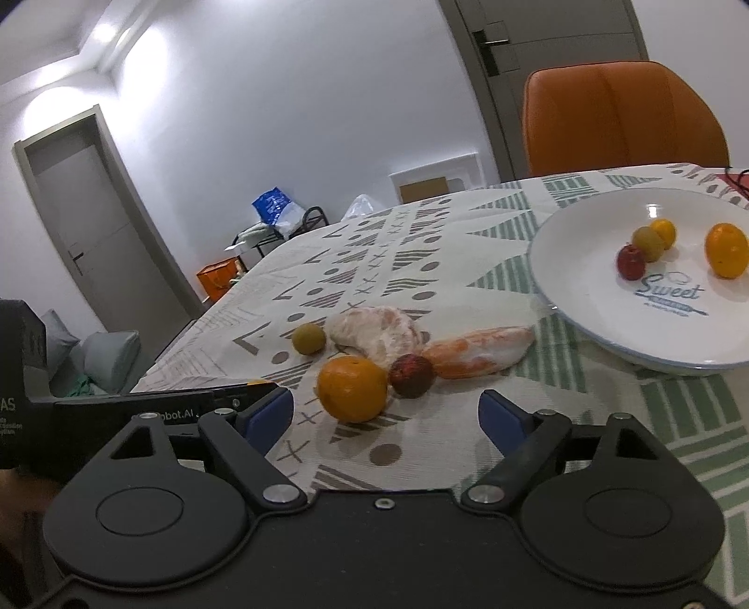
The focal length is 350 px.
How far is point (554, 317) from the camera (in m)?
0.21
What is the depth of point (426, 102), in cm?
141.9
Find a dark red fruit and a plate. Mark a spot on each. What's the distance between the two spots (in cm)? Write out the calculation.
Dark red fruit: pixel (412, 369), depth ≈ 19.6 cm
Plate: pixel (585, 300), depth ≈ 19.9 cm
Difference across the image ≈ 12.0 cm
Depth difference = 19.9 − 19.6 = 0.3 cm
Total distance = √(difference across the image² + depth difference²) = √(12.0² + 0.3²) = 12.0 cm
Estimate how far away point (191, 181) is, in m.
2.07
